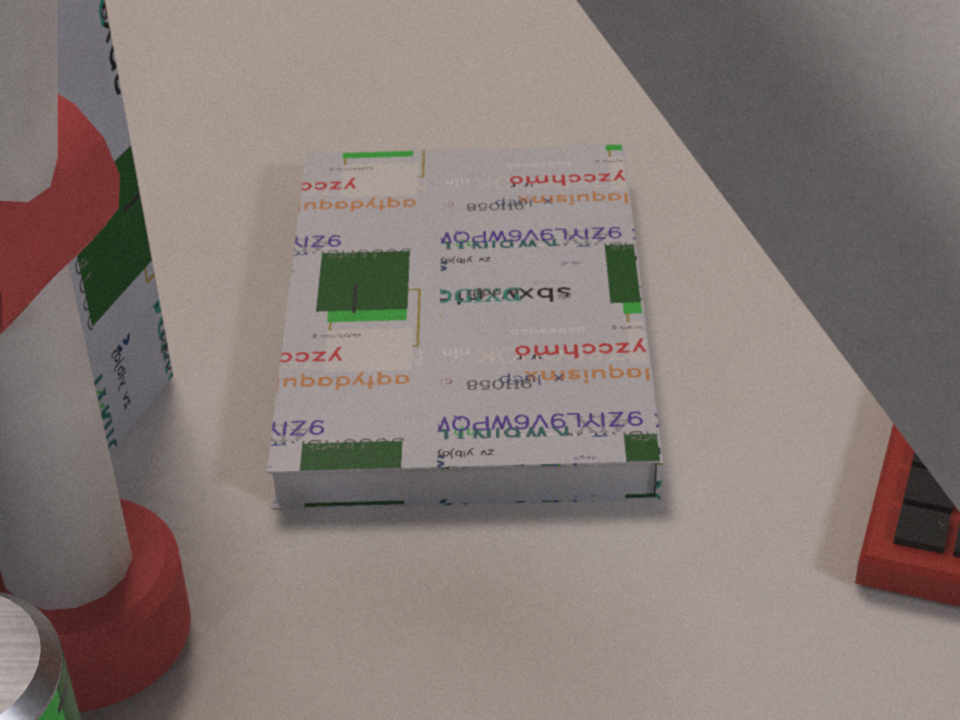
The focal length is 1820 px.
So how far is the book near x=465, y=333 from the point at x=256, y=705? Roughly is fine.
7 in
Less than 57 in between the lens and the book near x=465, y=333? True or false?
True
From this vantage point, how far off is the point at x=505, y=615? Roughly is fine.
23 in
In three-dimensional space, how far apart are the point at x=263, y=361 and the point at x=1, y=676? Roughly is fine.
12 in
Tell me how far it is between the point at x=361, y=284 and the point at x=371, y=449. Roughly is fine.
4 in
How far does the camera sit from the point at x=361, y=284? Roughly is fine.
27 in
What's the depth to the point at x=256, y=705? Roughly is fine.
22 in
